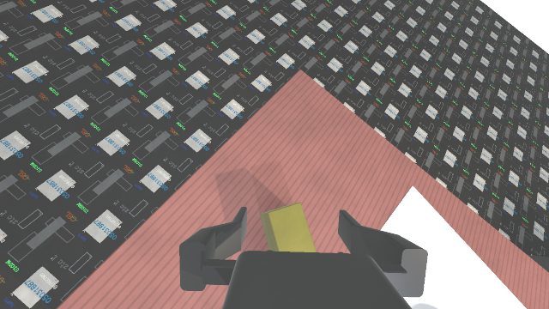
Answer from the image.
How far into the scene is pixel 31,120, counting from the camera? Tell me briefly. It's about 3.6ft away.
closer to camera: pixel 433,106 or the block at 287,229? Tell me briefly. It looks like the block at 287,229 is nearer.
So how far away from us is pixel 473,245 in this picture? Tell me briefly. That's 1.3ft.
How far into the scene is pixel 326,9, counting from the camera? Tell me briefly. 6.6ft, roughly.
What distance is pixel 153,0 from the camera at? Tell me briefly. I'd estimate 5.1ft.
How far back from the lens is pixel 161,148? Tell me briefly. It's 4.0ft away.
Compute the depth of pixel 160,15 in camera coordinates. Tell me briefly. Maybe 5.0ft.
How far do you reckon pixel 473,245 is from the block at 287,229? Tell me briefly. About 1.4ft.
